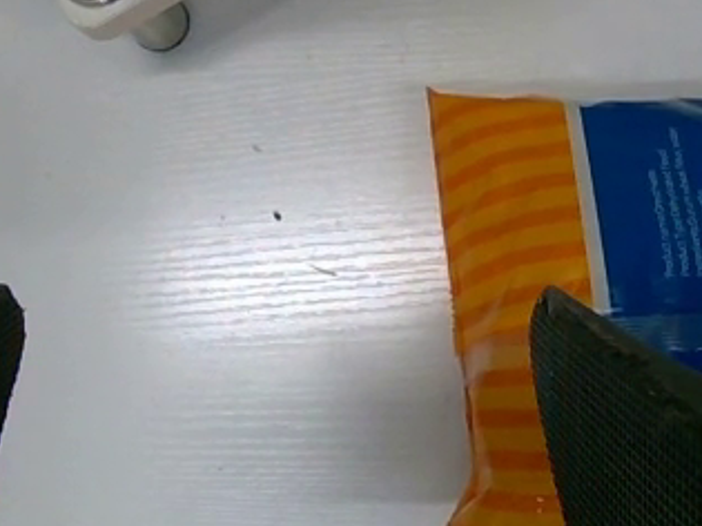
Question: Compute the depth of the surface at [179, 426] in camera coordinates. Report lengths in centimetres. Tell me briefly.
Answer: Maybe 35.4 cm.

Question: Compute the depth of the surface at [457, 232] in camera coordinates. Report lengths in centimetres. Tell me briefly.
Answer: Maybe 31.4 cm.

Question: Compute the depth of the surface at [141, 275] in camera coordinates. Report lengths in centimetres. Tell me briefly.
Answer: Maybe 35.9 cm.

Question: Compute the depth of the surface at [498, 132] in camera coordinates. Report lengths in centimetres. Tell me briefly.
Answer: Maybe 30.8 cm.

